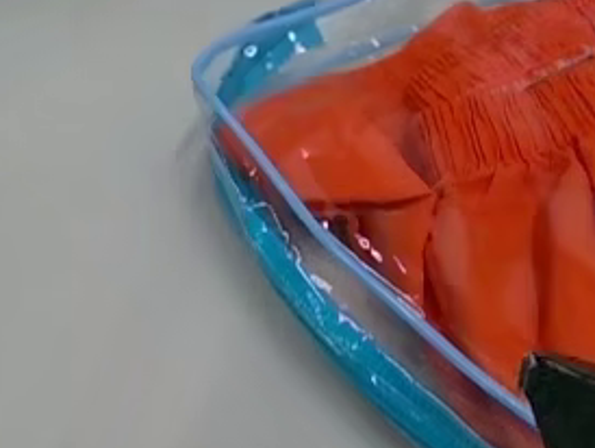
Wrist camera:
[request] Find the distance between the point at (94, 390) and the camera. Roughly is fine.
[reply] 243 mm
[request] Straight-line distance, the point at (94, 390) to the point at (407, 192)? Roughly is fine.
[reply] 110 mm
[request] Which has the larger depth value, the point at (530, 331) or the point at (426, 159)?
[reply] The point at (426, 159)
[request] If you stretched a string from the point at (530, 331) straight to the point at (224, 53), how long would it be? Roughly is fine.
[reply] 141 mm
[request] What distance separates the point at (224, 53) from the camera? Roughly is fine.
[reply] 301 mm
